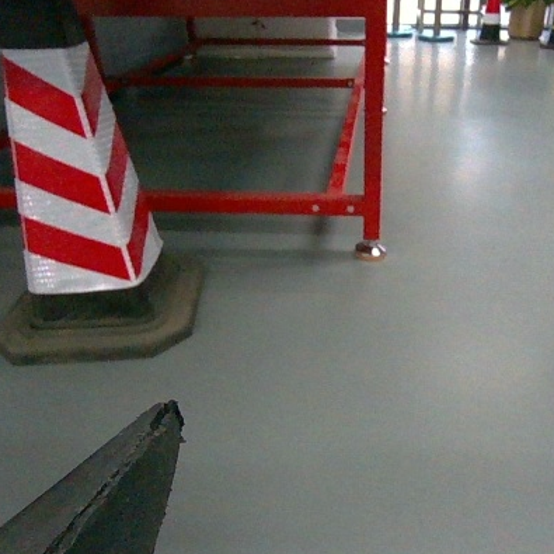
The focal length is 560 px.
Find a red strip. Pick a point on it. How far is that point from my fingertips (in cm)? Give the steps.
Where the fingertips would meet: at (401, 417), depth ≈ 10.1 cm
Red strip: at (51, 243), depth ≈ 98.7 cm
Forward = object depth − fingertip depth = 98.7 − 10.1 = 88.6 cm
Right of the fingertips ≈ -53.8 cm
Down from the fingertips ≈ -10.6 cm
Total distance = √(forward² + right² + down²) = √(88.6² + (-53.8)² + (-10.6)²) = 104.2 cm
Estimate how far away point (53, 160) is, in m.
0.932
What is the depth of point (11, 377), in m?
0.973
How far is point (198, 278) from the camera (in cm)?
122.1
